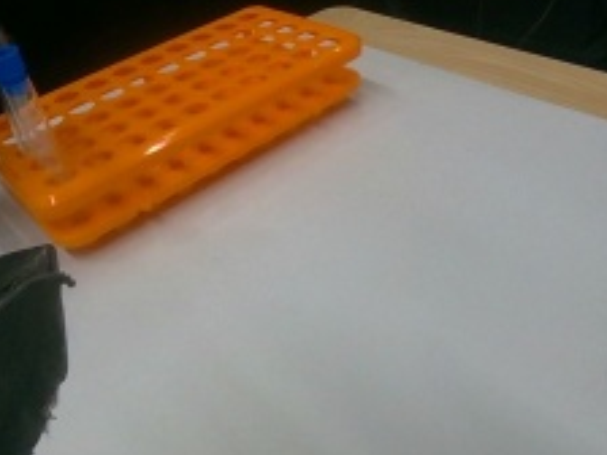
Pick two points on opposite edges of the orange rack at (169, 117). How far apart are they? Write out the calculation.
True span ≈ 24.1 cm
Edges: (14, 193), (357, 38)
Span in pixels = √((357 − 14)² + (193 − 38)²) = 376 px
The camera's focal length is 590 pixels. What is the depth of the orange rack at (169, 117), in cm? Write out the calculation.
Depth = focal length × true span ÷ span in pixels = 590 × 24.1 ÷ 376 = 37.8 cm
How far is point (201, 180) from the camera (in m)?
0.38
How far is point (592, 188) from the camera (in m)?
0.32
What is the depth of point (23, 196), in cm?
32.0
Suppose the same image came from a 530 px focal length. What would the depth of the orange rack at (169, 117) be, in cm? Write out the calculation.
Depth = focal length × true span ÷ span in pixels = 530 × 24.1 ÷ 376 = 34.0 cm
